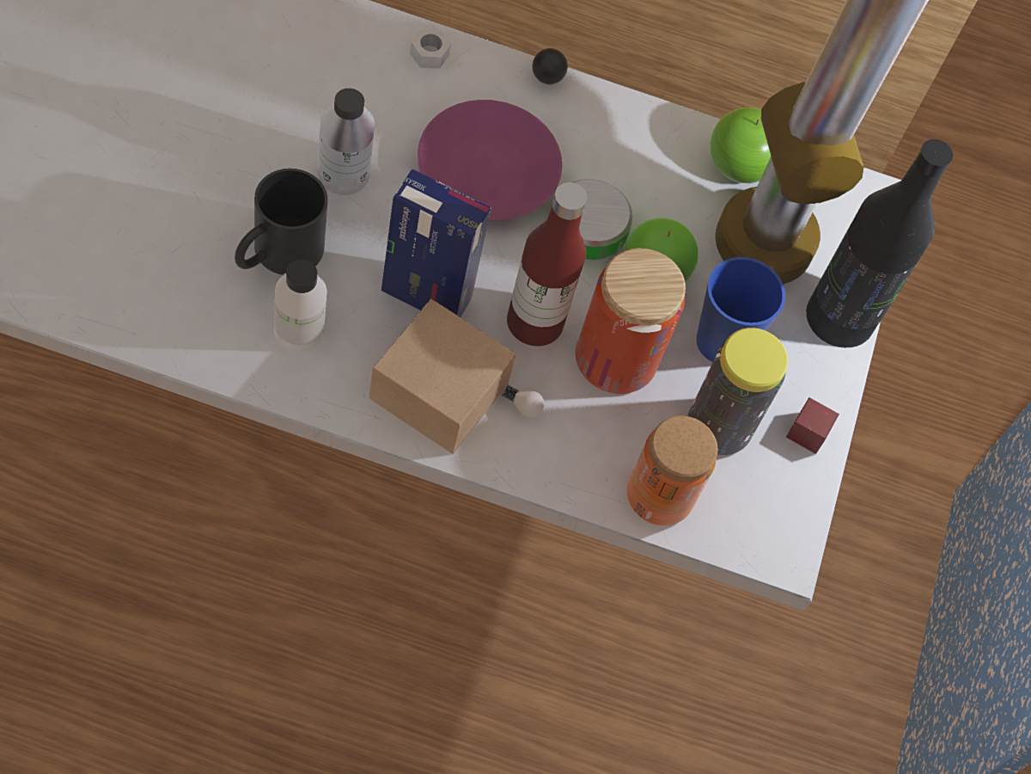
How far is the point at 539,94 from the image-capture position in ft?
6.454

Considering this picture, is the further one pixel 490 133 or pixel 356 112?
pixel 490 133

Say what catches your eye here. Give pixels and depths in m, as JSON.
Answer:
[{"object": "block", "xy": [812, 425], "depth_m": 1.774}]

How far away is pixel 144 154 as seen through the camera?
1861 millimetres

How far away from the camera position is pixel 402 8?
2371mm

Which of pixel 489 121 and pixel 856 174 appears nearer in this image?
pixel 856 174

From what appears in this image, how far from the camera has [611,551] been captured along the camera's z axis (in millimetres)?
2415

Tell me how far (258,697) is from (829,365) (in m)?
0.877

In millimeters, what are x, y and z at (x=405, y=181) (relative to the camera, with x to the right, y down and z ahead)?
(-104, -195, 1680)

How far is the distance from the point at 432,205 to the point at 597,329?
0.203 meters

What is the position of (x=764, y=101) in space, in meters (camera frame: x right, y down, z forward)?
(0.325, -0.373, 2.307)

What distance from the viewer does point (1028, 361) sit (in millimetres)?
2652

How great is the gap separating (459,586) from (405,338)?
71.1 centimetres

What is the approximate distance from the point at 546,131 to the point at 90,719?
37.11 inches

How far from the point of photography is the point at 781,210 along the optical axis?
1.803 metres

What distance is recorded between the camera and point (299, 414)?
5.718 ft

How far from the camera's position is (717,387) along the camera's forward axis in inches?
66.39

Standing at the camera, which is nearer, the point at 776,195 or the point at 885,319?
the point at 776,195
